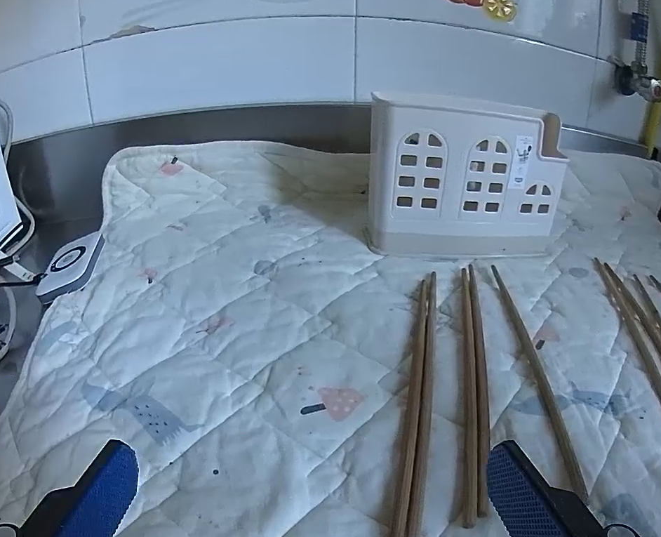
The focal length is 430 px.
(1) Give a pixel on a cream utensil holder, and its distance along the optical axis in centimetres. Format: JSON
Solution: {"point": [462, 184], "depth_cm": 37.3}
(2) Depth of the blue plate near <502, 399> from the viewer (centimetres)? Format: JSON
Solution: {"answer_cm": null}
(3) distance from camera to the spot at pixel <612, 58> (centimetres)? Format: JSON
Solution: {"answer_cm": 46.4}
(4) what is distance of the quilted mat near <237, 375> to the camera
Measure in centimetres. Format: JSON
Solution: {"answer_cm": 26.7}
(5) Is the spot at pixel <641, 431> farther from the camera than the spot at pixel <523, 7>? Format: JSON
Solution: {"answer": false}
